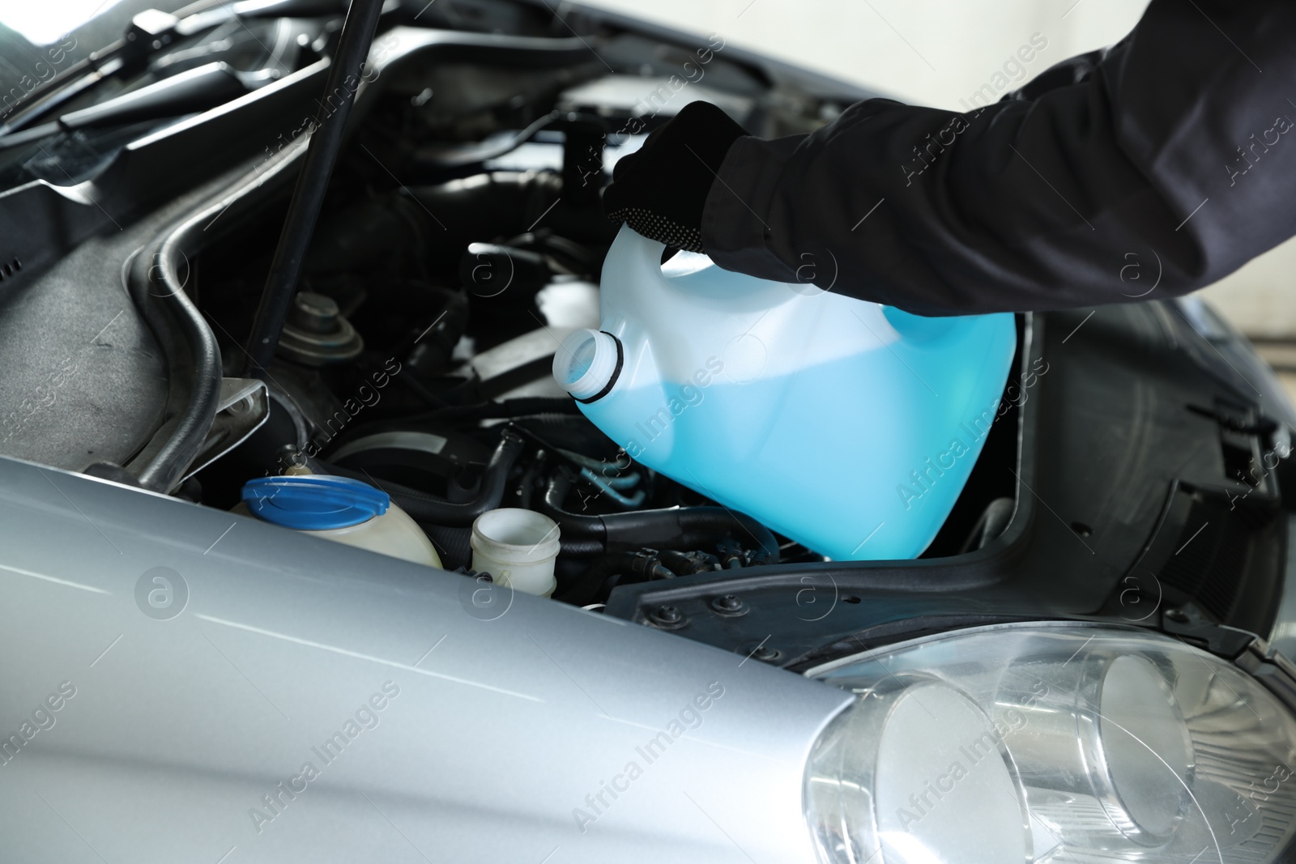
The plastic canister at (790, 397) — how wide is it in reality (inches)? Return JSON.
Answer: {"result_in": 7}
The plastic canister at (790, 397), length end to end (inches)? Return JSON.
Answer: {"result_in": 11}
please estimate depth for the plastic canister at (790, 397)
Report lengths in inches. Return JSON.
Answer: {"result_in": 38}
